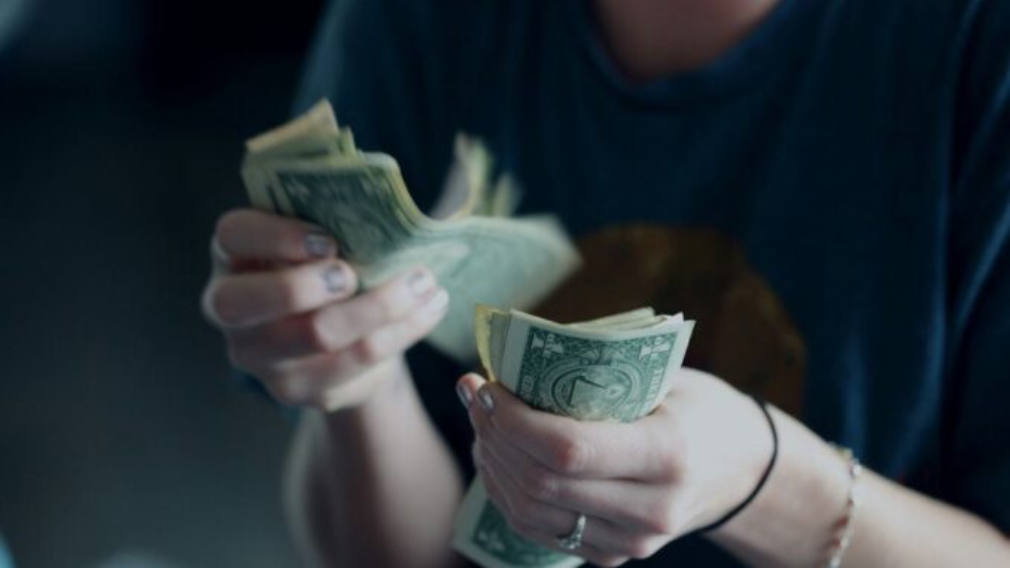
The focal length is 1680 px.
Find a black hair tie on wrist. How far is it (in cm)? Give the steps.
Location: (763, 476)
Opposite edges: (711, 531), (767, 404)
Span in pixels = sqrt((767 - 711)**2 + (531 - 404)**2) = 139 px
Actual span ~ 5.0 cm
Distance = focal length * actual span / span in pixels = 1680 * 5.0 / 139 = 60.4 cm
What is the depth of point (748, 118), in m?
0.704
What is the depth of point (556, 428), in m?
0.540
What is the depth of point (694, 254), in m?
0.701
